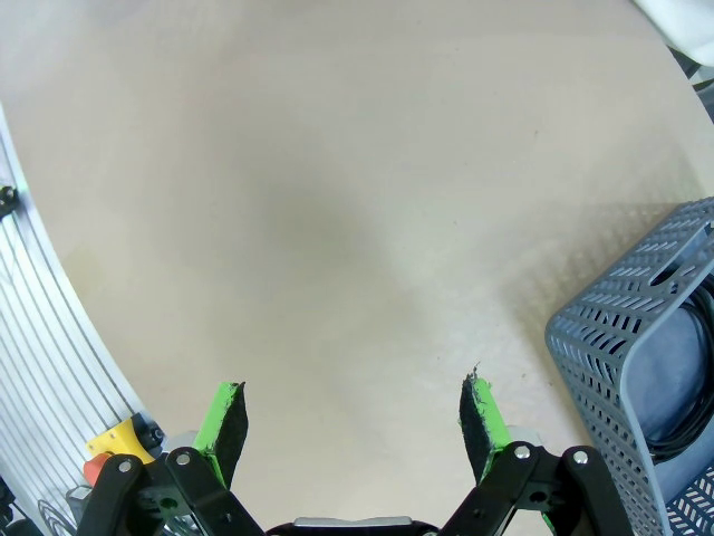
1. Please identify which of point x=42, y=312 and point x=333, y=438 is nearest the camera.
Point x=333, y=438.
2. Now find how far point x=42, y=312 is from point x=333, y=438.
About 0.470 m.
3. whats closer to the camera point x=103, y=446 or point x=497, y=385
Point x=497, y=385.
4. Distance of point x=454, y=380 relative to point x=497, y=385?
About 0.035 m.
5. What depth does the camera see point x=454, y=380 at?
About 0.293 m.
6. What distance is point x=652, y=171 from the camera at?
About 0.275 m.
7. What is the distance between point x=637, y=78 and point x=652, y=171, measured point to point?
About 0.087 m.
